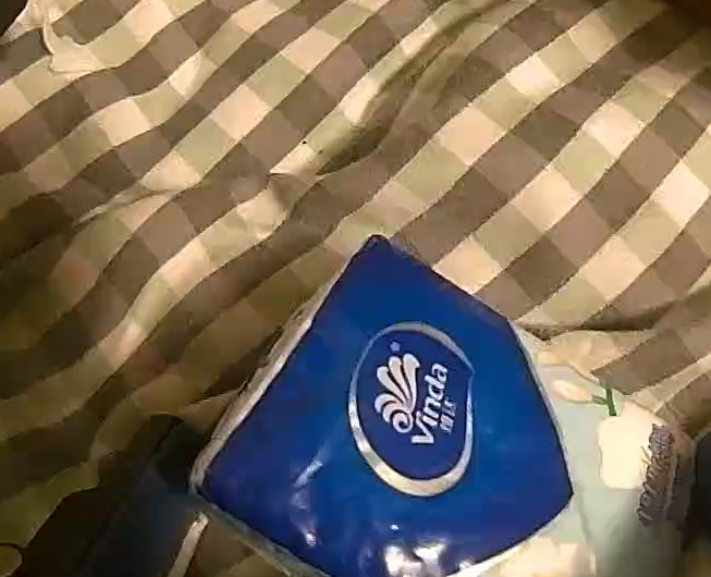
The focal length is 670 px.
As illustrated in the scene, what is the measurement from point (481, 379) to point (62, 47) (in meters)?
0.11

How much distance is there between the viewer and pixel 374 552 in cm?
8.4

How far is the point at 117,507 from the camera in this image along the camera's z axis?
8.5cm

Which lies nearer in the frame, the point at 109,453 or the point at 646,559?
the point at 646,559

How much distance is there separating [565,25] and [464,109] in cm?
3.2

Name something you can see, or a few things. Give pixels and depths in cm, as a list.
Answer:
- blue Vinda tissue pack (434,469): 8.9 cm

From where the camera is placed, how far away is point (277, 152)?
0.448 ft

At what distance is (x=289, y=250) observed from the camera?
12.9cm

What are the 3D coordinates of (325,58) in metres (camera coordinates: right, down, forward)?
(-0.007, -0.049, 0.139)

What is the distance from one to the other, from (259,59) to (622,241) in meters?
0.09

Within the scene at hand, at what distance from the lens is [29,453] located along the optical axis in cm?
11.6

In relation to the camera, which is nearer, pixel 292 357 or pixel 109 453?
pixel 292 357

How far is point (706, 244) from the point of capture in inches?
4.51

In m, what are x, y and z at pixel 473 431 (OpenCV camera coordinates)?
(0.016, 0.020, 0.091)

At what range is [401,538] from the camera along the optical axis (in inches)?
3.35

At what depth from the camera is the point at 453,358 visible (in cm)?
9.6

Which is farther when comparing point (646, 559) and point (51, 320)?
point (51, 320)
